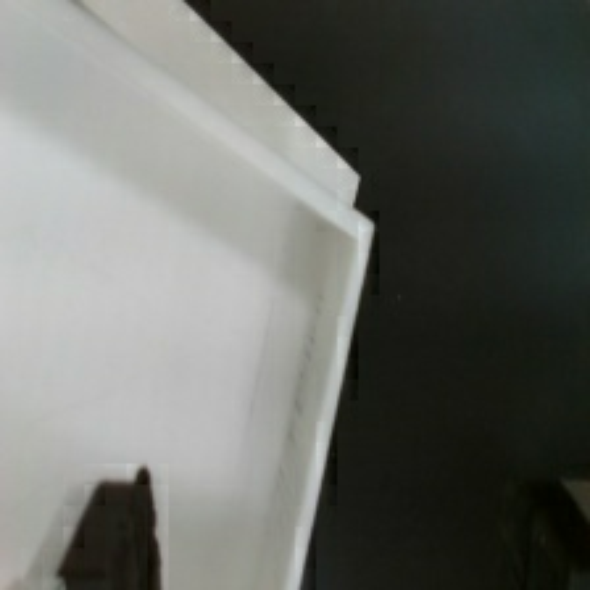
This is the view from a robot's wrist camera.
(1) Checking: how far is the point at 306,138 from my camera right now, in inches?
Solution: Approximately 8.1 inches.
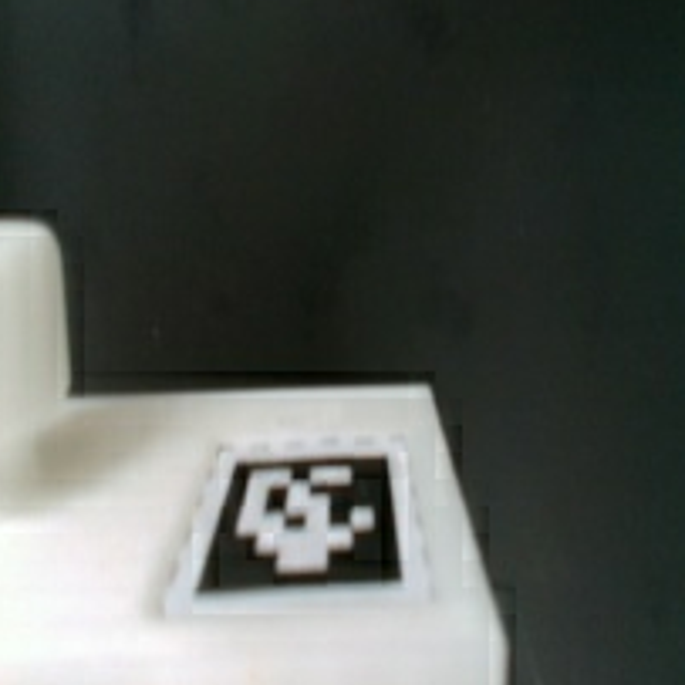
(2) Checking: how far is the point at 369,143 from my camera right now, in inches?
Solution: Approximately 5.0 inches.
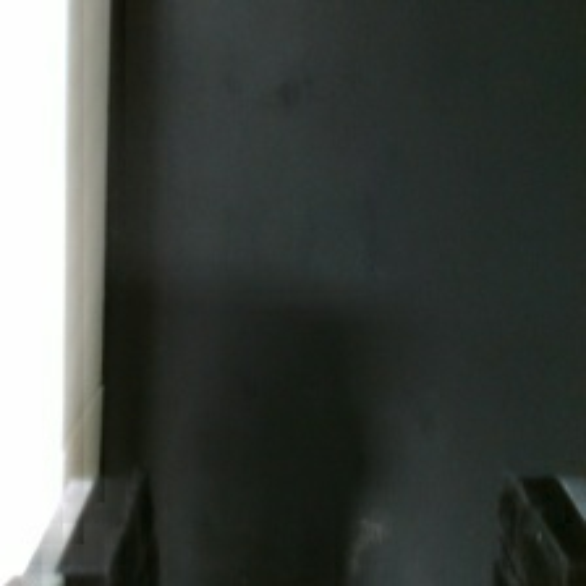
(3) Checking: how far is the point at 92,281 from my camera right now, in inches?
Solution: Approximately 5.3 inches.
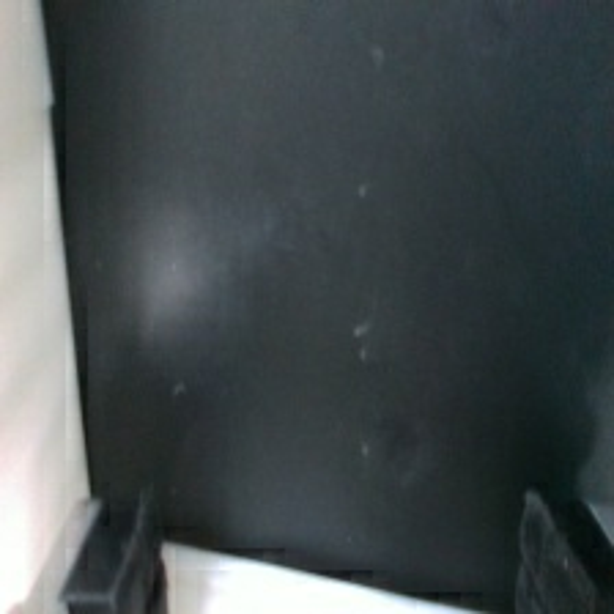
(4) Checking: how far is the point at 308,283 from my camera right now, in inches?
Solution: Approximately 3.1 inches.
